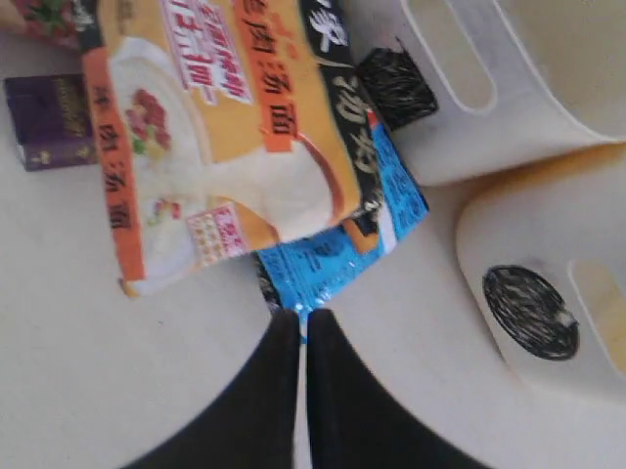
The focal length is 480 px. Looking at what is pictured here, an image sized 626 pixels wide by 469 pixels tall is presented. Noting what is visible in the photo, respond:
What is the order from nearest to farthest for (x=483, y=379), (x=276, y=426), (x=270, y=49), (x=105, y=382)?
(x=276, y=426), (x=270, y=49), (x=105, y=382), (x=483, y=379)

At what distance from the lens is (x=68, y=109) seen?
223 mm

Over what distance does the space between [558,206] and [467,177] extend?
2.72 inches

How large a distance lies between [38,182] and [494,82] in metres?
0.245

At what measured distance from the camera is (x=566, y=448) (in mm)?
384

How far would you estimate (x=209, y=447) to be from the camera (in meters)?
0.063

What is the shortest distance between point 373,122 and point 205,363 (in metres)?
0.167

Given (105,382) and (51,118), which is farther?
(105,382)

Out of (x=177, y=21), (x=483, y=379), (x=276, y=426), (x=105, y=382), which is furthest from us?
(x=483, y=379)

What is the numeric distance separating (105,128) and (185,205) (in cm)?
4.1

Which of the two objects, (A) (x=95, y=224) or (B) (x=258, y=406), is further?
(A) (x=95, y=224)

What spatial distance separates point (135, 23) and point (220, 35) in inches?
1.32

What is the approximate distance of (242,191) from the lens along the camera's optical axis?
195 mm

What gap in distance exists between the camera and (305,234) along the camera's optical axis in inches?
8.34

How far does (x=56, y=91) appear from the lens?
0.223m

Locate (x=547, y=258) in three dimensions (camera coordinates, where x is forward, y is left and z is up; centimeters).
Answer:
(29.5, -14.3, -2.7)

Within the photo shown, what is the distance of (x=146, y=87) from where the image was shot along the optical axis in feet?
0.594

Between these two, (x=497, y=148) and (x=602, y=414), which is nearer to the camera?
(x=497, y=148)

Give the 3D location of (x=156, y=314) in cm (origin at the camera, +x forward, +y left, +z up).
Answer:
(27.0, 8.6, -5.6)

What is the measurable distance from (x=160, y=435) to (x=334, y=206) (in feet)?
0.509

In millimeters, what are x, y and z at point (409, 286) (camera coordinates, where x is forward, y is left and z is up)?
(351, -71, -53)

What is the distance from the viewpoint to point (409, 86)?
11.88 inches

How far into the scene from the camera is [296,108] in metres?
0.216
